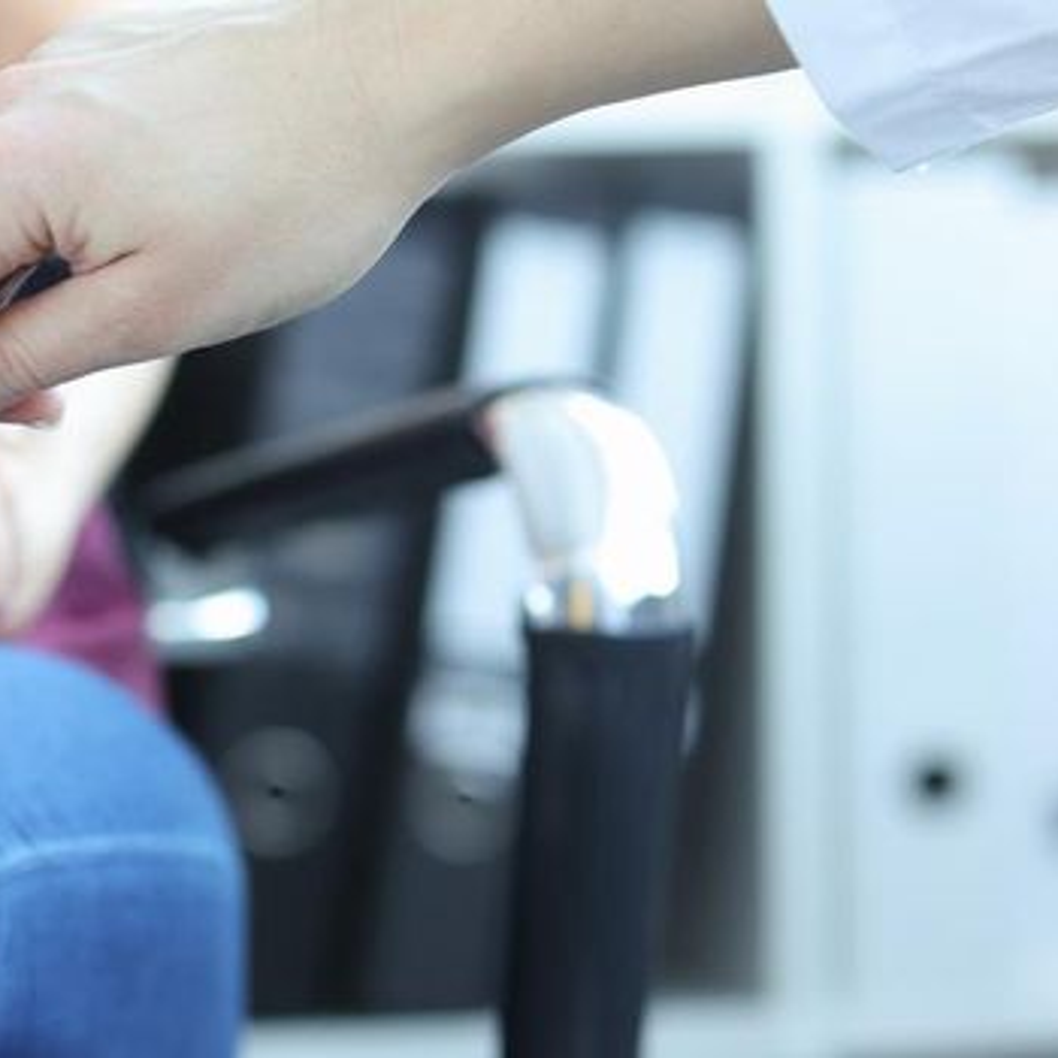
Query: Which lies at the greater depth: point column 766, row 733 or point column 847, row 19?
Result: point column 766, row 733
Query: Please report the distance between the lens and the white binder at column 1041, row 593. Roughly is fine. Say it as you would aloud.
Result: one hundred ninety-two centimetres
Query: So how far away from us is point column 971, row 400 in this picture? Roughly is fine. Say it as you would aloud.
Result: one hundred eighty-eight centimetres
Query: How far does the camera sit from point column 603, row 255? Roughly is fine. Say it as you would aloud.
Result: one hundred eighty-six centimetres
Query: Straight-line distance, the white binder at column 1041, row 593 to point column 971, row 400? Roughly is fine. Say it as you would aloud.
Result: nine centimetres
